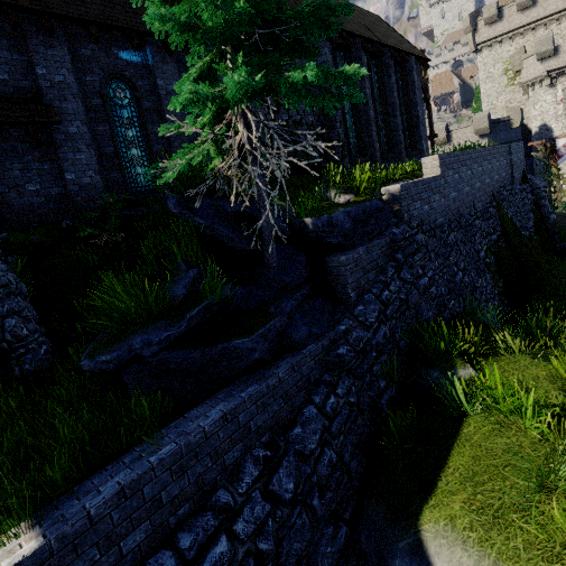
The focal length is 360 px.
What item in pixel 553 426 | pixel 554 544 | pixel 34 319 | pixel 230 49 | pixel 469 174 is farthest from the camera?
pixel 469 174

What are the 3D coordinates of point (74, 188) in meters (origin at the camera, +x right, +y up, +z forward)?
(-6.19, 2.81, 9.97)

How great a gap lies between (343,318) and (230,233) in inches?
111

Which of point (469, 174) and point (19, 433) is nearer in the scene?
point (19, 433)

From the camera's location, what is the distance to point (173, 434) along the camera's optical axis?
4.71m

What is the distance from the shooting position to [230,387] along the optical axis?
566 cm

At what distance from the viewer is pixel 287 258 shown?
7404 mm

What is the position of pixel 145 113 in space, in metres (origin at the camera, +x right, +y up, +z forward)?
(-4.77, 5.87, 11.61)

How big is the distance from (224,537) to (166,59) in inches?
546

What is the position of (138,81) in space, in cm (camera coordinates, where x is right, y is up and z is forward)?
(-499, 699, 1150)

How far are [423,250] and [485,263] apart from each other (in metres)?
5.29

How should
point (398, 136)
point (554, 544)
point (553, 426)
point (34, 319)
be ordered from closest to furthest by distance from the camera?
1. point (554, 544)
2. point (553, 426)
3. point (34, 319)
4. point (398, 136)

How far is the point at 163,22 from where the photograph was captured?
4607 mm

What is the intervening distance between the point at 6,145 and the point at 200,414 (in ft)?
30.0

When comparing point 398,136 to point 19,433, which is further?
point 398,136

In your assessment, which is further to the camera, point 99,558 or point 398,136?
point 398,136

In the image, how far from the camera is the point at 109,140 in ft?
35.6

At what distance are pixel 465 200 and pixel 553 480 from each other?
10.5 metres

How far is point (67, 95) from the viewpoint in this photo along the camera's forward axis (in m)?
9.69

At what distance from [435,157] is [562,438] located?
28.3ft

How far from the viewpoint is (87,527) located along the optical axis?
3697 millimetres

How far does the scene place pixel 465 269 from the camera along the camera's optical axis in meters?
12.0

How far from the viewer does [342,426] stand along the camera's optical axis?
6.51 metres
